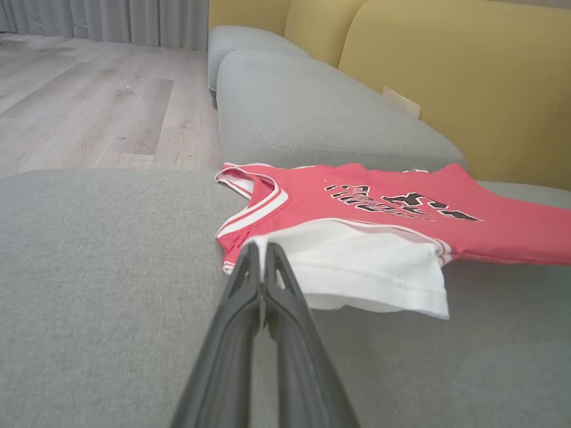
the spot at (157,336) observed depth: 18 centimetres
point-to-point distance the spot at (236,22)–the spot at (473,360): 285 centimetres
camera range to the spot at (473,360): 22 centimetres
